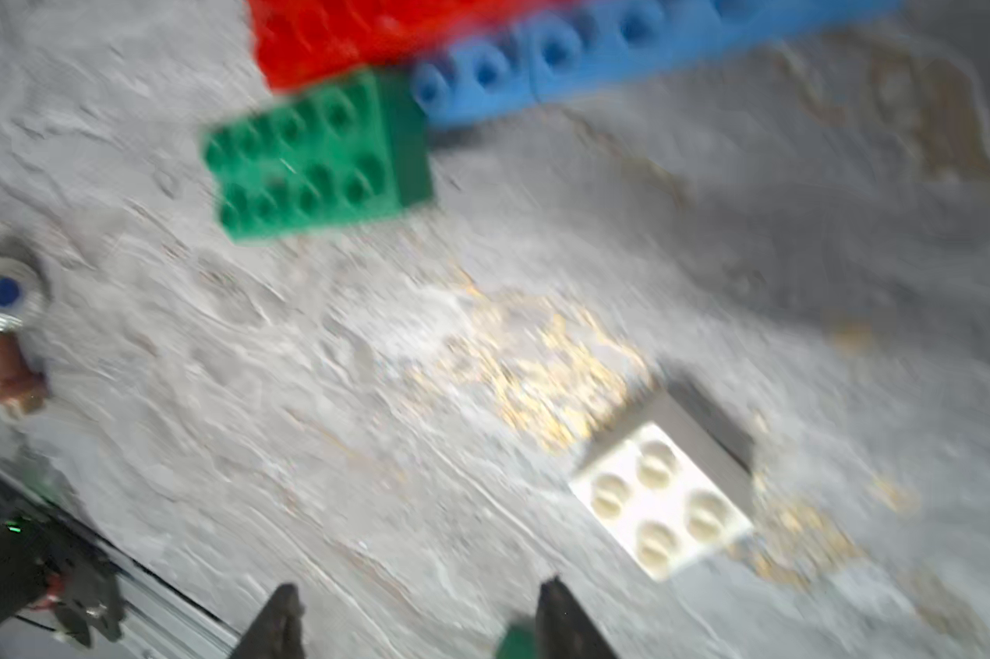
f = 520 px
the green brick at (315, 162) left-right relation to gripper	Left.
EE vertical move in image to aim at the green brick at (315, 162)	Up.
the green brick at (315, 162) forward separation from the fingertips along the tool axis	7.2 centimetres.
